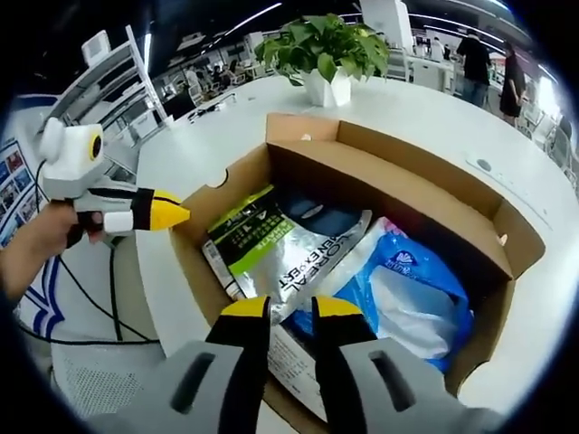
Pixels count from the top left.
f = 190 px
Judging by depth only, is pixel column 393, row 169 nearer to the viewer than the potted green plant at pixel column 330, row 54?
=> Yep
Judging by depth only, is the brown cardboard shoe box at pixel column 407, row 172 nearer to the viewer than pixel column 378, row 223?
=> Nope
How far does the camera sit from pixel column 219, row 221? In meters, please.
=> 0.228 meters
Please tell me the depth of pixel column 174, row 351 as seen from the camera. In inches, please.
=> 6.3 inches
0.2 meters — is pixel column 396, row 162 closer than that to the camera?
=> Nope
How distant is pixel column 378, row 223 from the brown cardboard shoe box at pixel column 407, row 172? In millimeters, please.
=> 153 millimeters
